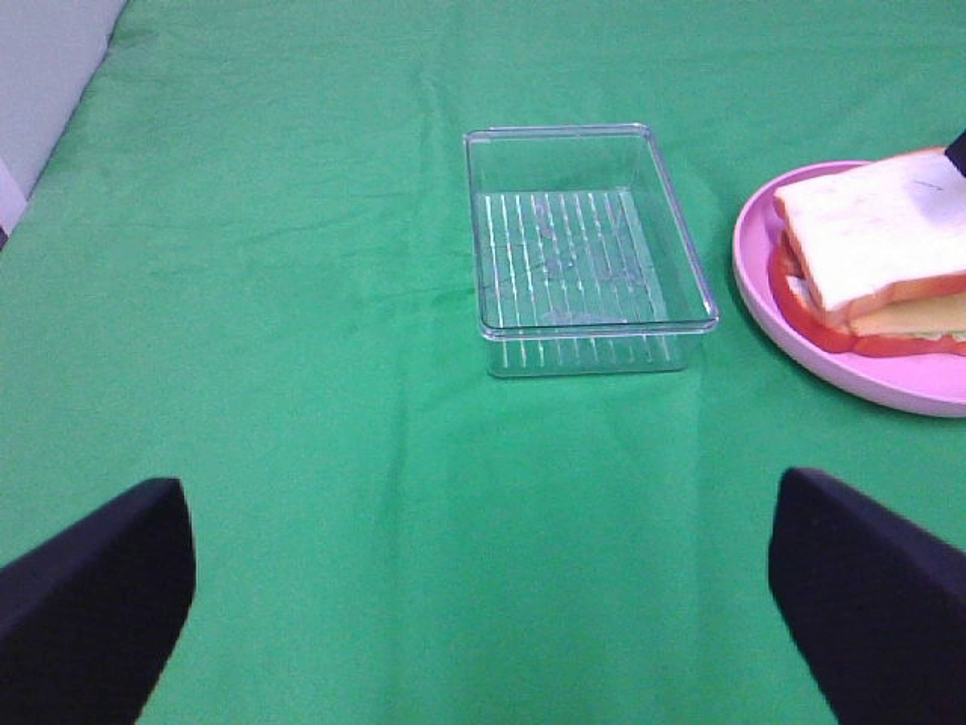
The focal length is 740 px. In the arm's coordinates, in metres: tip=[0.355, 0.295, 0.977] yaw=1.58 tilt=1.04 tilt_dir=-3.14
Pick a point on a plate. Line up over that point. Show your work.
Plate: pixel (913, 384)
Going straight down, the gripper lands: below the picture
Offset right in the picture ~ 0.263 m
Offset up in the picture ~ 0.199 m
Picture right, in the arm's axes = (cos(yaw), sin(yaw)) = (cos(1.58), sin(1.58)) = (-0.009, 1.000)
Picture up, in the arm's axes = (-sin(yaw), cos(yaw)) = (-1.000, -0.009)
Move = offset right * picture right + offset up * picture up = 0.263 * (-0.009, 1.000) + 0.199 * (-1.000, -0.009) = (-0.201, 0.261) m
Target = tip + move = (0.355, 0.295) + (-0.201, 0.261) = (0.154, 0.556) m
Length of the move = sqrt((-0.201)**2 + 0.261**2) = 0.329 m
Lined up before moving (within 0.02 m)? 0.329 >= 0.02, so no
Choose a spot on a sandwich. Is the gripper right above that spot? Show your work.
Sandwich: pixel (867, 265)
Going straight down, the gripper lands: below the picture
Offset right in the picture ~ 0.234 m
Offset up in the picture ~ 0.254 m
Picture right, in the arm's axes = (cos(yaw), sin(yaw)) = (cos(1.58), sin(1.58)) = (-0.009, 1.000)
Picture up, in the arm's axes = (-sin(yaw), cos(yaw)) = (-1.000, -0.009)
Move = offset right * picture right + offset up * picture up = 0.234 * (-0.009, 1.000) + 0.254 * (-1.000, -0.009) = (-0.256, 0.232) m
Target = tip + move = (0.355, 0.295) + (-0.256, 0.232) = (0.099, 0.527) m
Length of the move = sqrt((-0.256)**2 + 0.232**2) = 0.345 m
Lined up (within 0.02 m)? 0.345 >= 0.02, so no
